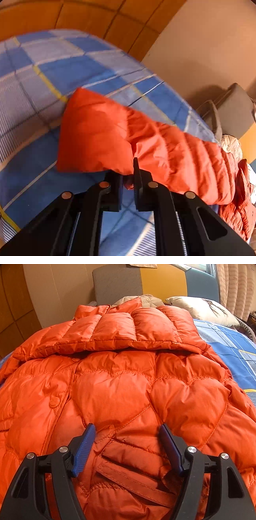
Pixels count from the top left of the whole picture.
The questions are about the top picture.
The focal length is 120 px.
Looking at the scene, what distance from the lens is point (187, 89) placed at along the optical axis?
1.140 m

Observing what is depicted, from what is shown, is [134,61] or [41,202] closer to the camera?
[41,202]

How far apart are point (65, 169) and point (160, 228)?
0.092m

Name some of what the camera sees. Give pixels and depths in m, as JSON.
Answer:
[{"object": "orange puffer jacket", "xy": [146, 145], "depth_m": 0.138}, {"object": "blue checked bedspread", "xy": [28, 98], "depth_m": 0.118}]

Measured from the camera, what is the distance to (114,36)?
67.4cm

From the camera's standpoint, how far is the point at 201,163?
6.78 inches

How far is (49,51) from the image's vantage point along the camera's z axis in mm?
192

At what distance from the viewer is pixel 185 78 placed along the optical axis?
1.102 meters

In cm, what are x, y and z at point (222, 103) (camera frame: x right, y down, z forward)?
(75.5, -20.2, 73.8)

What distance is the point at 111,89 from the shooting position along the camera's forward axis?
21.1cm

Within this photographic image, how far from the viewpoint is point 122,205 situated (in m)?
0.109

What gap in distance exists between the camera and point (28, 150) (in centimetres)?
9.1

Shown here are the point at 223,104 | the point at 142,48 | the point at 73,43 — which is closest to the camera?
the point at 73,43

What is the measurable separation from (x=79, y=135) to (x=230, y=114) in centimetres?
108.2

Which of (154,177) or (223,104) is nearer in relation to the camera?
(154,177)

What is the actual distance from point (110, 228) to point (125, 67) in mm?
333

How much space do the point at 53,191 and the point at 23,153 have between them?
50mm

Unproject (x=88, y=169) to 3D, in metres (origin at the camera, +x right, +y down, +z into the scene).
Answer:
(-0.031, 0.033, 0.089)
